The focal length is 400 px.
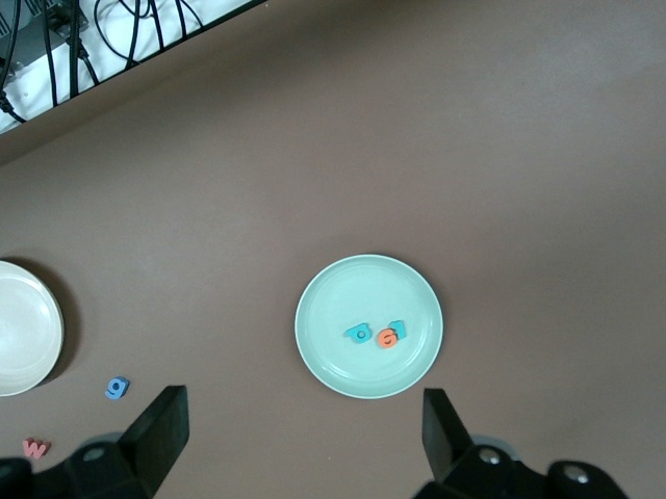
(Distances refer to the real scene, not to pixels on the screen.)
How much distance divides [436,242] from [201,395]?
40.5 centimetres

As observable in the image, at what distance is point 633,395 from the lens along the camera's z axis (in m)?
0.56

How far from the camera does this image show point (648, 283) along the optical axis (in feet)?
1.79

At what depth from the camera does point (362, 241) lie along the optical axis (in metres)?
0.56

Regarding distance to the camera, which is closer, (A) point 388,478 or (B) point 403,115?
(B) point 403,115

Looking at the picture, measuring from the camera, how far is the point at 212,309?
0.58 meters

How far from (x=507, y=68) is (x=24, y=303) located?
758 mm

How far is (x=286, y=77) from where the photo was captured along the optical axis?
550 millimetres

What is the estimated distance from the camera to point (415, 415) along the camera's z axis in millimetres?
575

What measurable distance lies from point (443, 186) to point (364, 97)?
16.3 cm

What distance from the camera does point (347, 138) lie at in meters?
0.55

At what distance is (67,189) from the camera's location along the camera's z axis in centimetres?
57.6

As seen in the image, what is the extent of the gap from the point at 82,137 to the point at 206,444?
0.48 metres

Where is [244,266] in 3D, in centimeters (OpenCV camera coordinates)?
(-12.9, 2.2, 57.1)

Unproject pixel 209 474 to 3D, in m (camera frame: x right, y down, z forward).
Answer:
(-0.188, 0.335, 0.598)

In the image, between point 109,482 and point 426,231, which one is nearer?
point 109,482

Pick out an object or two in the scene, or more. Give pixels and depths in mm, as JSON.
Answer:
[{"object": "green plate", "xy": [312, 343], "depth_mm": 563}]
